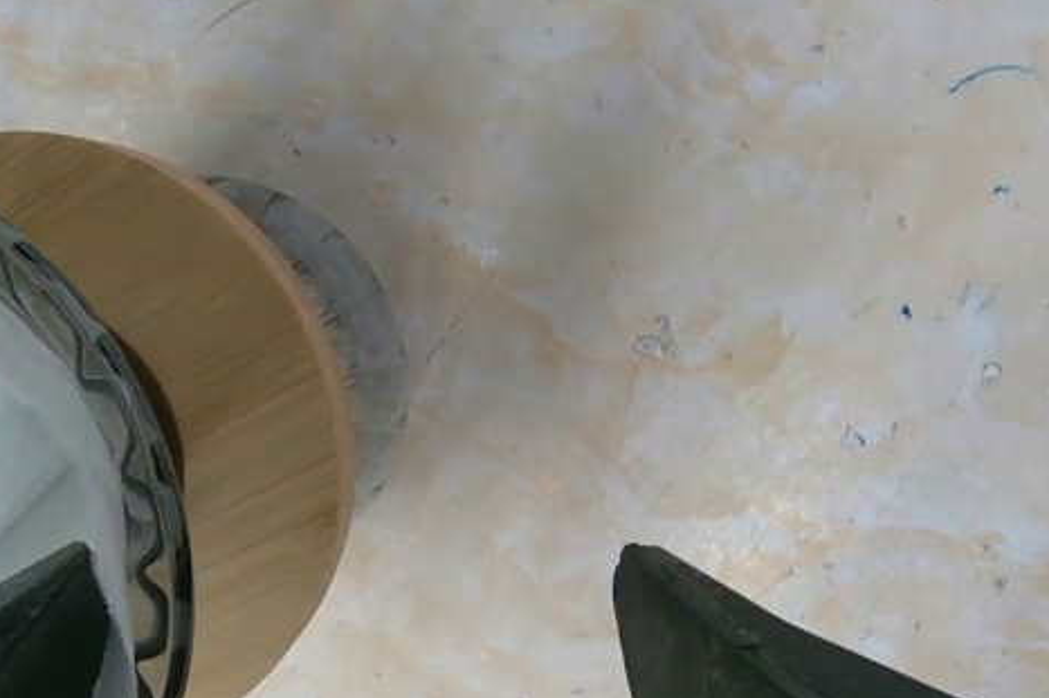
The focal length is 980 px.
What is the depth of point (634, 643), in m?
0.141
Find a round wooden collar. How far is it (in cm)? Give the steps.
Location: (183, 277)
Opposite edges: (69, 137), (300, 628)
Size in pixels = sqrt((300 - 69)^2 + (628 - 137)^2) = 543 px
Real size: about 9.6 cm
Depth = focal length * real size / size in pixels = 980 * 9.6 / 543 = 17.3 cm
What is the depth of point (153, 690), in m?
0.125
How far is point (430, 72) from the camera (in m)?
0.258
